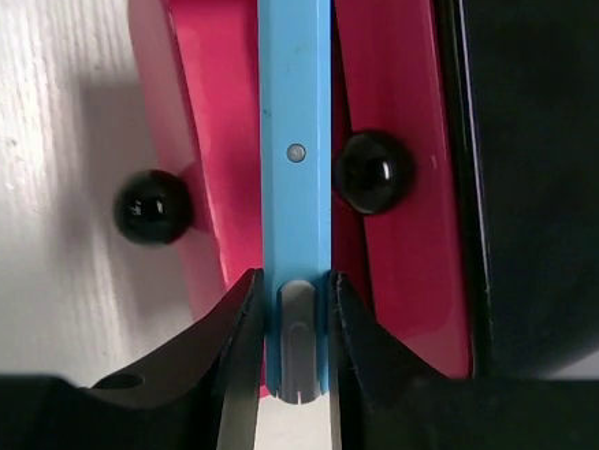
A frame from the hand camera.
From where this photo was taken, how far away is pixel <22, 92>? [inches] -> About 10.4 inches.
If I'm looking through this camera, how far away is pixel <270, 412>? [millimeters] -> 344 millimeters.
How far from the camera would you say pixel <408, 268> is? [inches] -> Roughly 7.7 inches.
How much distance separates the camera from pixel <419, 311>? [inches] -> The depth is 7.7 inches.
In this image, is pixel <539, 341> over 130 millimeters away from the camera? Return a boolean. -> true
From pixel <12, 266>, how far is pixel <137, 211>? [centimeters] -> It comes to 10.9 centimeters.
